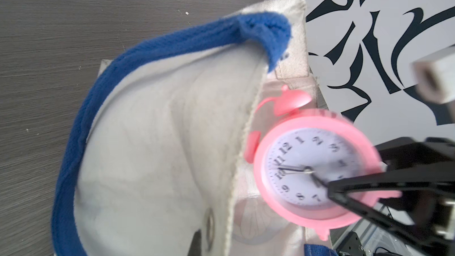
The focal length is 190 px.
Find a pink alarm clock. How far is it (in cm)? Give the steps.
Position in the image: (313, 150)
Edge pixels: (276, 212), (339, 114)
Span in pixels = sqrt((339 - 276)^2 + (212 - 114)^2) = 117 px
Real span: about 9.8 cm
Distance = focal length * real span / span in pixels = 190 * 9.8 / 117 = 15.9 cm
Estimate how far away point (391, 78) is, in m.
0.520
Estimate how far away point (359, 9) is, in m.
0.538
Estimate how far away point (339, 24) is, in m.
0.586
